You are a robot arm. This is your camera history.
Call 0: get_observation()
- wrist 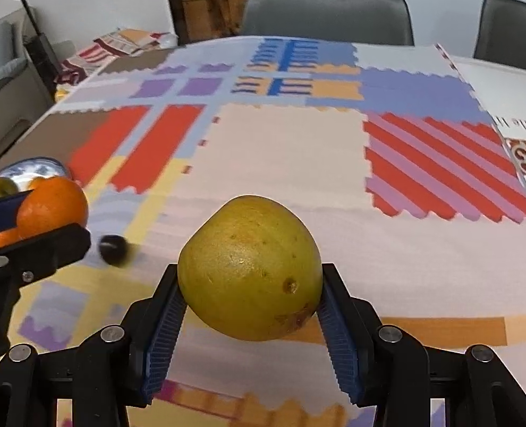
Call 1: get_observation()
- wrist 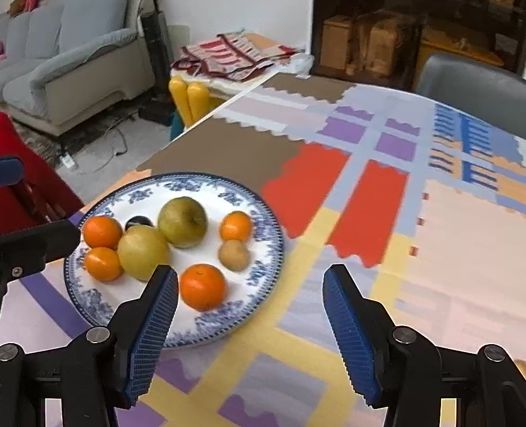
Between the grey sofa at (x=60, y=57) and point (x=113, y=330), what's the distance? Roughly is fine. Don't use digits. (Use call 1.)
one thousand eight hundred millimetres
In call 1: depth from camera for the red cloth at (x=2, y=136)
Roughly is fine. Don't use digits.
three hundred ninety millimetres
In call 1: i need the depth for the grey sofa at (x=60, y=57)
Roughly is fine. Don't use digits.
one thousand three hundred twenty millimetres
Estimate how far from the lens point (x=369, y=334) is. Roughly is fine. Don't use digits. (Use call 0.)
seventy-nine millimetres
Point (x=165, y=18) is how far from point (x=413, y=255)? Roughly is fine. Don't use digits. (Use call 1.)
two thousand sixty-nine millimetres
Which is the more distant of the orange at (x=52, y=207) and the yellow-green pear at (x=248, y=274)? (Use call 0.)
the orange
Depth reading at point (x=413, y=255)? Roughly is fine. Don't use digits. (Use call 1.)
three hundred twelve millimetres
